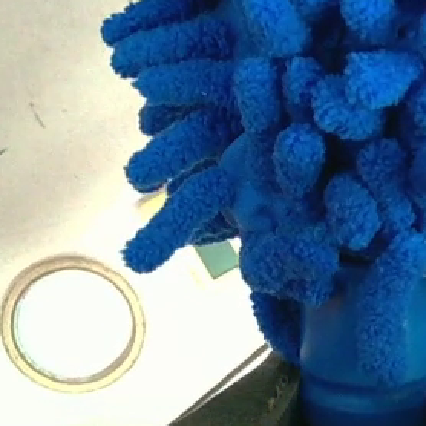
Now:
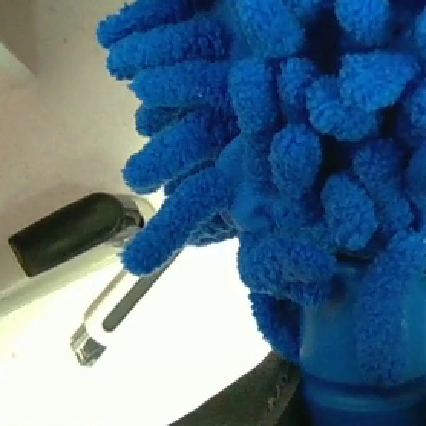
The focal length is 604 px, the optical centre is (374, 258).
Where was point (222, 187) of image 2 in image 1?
moved
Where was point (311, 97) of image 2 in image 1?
moved
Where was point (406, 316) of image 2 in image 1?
moved
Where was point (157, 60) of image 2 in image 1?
moved
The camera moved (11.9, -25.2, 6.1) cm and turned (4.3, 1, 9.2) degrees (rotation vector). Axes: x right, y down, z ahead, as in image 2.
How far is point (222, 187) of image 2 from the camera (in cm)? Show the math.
Same point in image 1: it moved, so can't triangulate
Depth ≈ 9.8 cm
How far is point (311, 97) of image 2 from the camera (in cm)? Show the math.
Same point in image 1: it moved, so can't triangulate
Depth ≈ 8.4 cm
